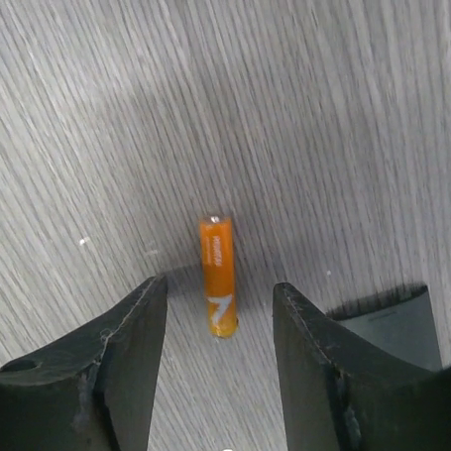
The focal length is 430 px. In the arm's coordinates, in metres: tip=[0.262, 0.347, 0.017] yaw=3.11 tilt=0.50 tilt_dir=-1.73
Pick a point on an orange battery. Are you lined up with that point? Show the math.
Orange battery: at (216, 225)
Going straight down, the gripper lands at: (217, 287)
Offset right in the image ~ 0.000 m
Offset up in the image ~ 0.024 m
Image right, in the arm's axes = (cos(yaw), sin(yaw)) = (cos(3.11), sin(3.11)) = (-1.000, 0.032)
Image up, in the arm's axes = (-sin(yaw), cos(yaw)) = (-0.032, -1.000)
Move = offset right * image right + offset up * image up = 0.000 * (-1.000, 0.032) + 0.024 * (-0.032, -1.000) = (-0.001, -0.024) m
New position = tip + move = (0.262, 0.347) + (-0.001, -0.024) = (0.261, 0.323) m
Distance to move = sqrt((-0.001)**2 + (-0.024)**2) = 0.024 m
Lined up (within 0.02 m)? 0.024 >= 0.02, so no
